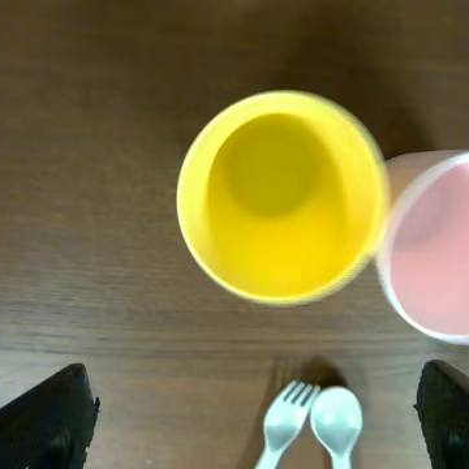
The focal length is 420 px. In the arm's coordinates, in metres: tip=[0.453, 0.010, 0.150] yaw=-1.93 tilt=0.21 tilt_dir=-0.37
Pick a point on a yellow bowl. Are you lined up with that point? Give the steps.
Yellow bowl: pixel (283, 189)
Where the gripper would land: (259, 265)
Offset right in the image ≈ 0.013 m
Offset up in the image ≈ 0.023 m
Image right, in the arm's axes = (cos(yaw), sin(yaw)) = (cos(-1.93), sin(-1.93)) = (-0.352, -0.936)
Image up, in the arm's axes = (-sin(yaw), cos(yaw)) = (0.936, -0.352)
Move = offset right × image right + offset up × image up = 0.013 × (-0.352, -0.936) + 0.023 × (0.936, -0.352) = (0.017, -0.020) m
Target = tip + move = (0.453, 0.010) + (0.017, -0.020) = (0.470, -0.010) m
Length of the move = √(0.017² + (-0.020)²) = 0.026 m
Lined up (within 0.02 m)? 0.026 ≥ 0.02, so no
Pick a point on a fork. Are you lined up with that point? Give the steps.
Fork: pixel (287, 414)
Where the gripper would land: (259, 265)
Offset right in the image ≈ 0.018 m
Offset up in the image ≈ -0.125 m
Image right, in the arm's axes = (cos(yaw), sin(yaw)) = (cos(-1.93), sin(-1.93)) = (-0.352, -0.936)
Image up, in the arm's axes = (-sin(yaw), cos(yaw)) = (0.936, -0.352)
Move = offset right × image right + offset up × image up = 0.018 × (-0.352, -0.936) + (-0.125) × (0.936, -0.352) = (-0.123, 0.027) m
Target = tip + move = (0.453, 0.010) + (-0.123, 0.027) = (0.330, 0.037) m
Length of the move = √((-0.123)² + 0.027²) = 0.126 m
Lined up (within 0.02 m)? 0.126 ≥ 0.02, so no
